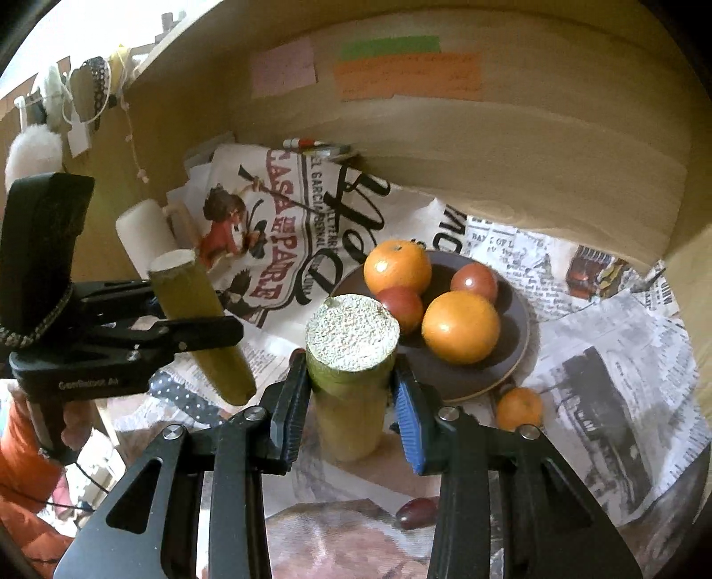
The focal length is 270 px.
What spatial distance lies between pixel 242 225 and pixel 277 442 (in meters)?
0.368

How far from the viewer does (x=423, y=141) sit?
0.321 m

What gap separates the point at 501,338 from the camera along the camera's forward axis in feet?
0.716

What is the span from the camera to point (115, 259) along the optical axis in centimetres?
33.7

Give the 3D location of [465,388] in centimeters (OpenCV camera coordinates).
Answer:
(8.7, 7.0, 18.4)

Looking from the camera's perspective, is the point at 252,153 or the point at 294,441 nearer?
the point at 294,441

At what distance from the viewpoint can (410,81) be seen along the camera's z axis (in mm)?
269

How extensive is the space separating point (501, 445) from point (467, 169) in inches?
13.75

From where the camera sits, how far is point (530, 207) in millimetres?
295

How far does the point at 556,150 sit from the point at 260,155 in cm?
38.0

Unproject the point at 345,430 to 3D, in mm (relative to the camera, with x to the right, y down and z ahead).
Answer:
(-2, 63, 117)

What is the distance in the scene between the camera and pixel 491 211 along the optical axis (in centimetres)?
33.1

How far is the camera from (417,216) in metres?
0.349

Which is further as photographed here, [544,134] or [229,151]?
[229,151]

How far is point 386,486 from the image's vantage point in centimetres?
15.0

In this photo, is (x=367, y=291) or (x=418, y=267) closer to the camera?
(x=418, y=267)

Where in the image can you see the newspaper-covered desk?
(614, 356)

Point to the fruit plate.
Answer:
[512,356]

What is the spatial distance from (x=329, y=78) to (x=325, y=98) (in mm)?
35
